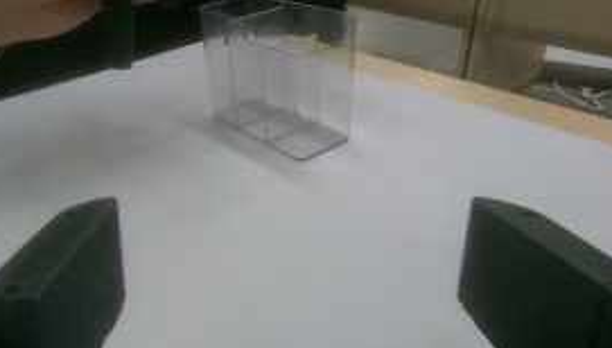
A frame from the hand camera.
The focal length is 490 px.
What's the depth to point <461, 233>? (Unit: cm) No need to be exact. 32 cm
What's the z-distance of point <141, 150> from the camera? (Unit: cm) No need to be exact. 41 cm
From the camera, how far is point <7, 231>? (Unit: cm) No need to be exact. 31 cm
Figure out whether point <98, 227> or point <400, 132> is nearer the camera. Point <98, 227>
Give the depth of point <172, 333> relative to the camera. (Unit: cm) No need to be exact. 25 cm
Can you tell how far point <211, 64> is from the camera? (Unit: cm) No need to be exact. 43 cm
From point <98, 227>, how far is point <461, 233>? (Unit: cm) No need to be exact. 28 cm
